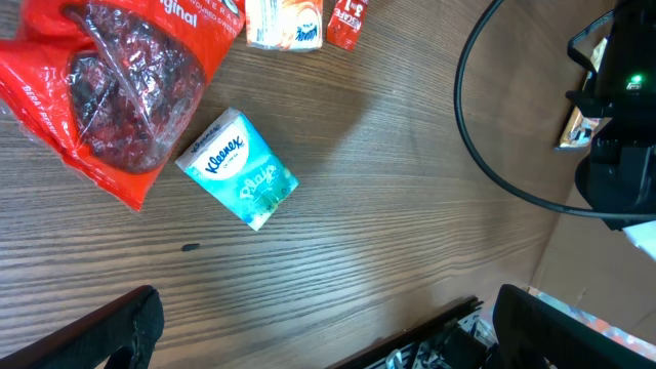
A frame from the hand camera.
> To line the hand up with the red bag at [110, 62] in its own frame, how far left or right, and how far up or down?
left 9.0 centimeters and up 5.8 centimeters
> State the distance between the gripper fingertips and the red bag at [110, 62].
13.1 centimeters
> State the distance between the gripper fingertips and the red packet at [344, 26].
23.0 centimeters
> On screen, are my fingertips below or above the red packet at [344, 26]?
below
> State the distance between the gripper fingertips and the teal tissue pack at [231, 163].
14.0 centimeters
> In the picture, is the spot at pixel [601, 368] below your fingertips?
yes
